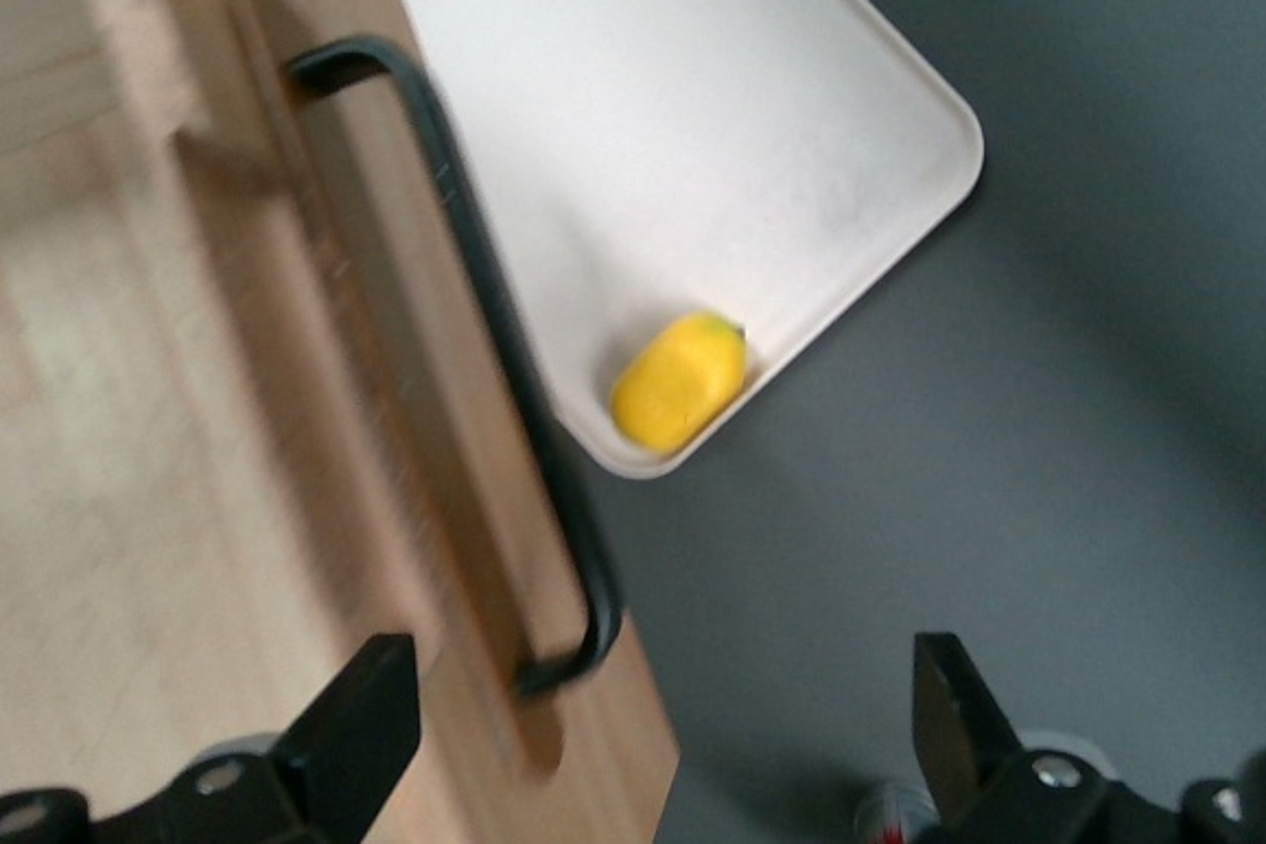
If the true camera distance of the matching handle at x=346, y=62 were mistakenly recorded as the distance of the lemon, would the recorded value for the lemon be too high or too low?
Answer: too low
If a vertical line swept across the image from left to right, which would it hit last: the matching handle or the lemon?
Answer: the lemon
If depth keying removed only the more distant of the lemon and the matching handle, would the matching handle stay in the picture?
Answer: yes
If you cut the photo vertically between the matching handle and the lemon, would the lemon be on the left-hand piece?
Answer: no
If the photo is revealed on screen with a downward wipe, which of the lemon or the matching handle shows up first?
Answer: the matching handle
